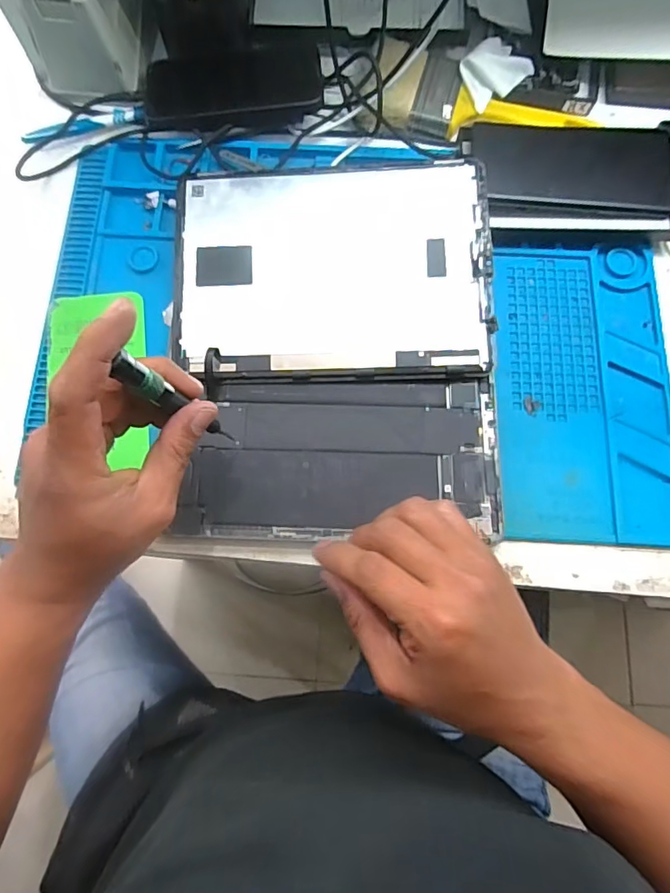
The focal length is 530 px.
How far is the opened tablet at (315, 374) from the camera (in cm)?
39.6
